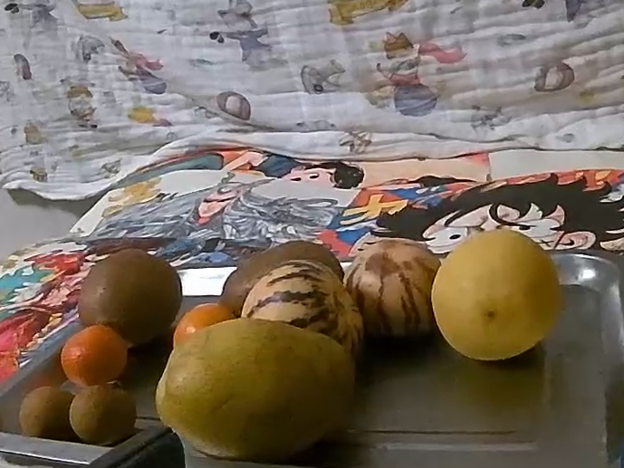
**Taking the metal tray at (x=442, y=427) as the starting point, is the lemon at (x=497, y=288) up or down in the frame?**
Up

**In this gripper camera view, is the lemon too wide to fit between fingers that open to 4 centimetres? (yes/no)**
Yes

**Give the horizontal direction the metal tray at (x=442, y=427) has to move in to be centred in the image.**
Left

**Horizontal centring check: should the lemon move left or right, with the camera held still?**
Left

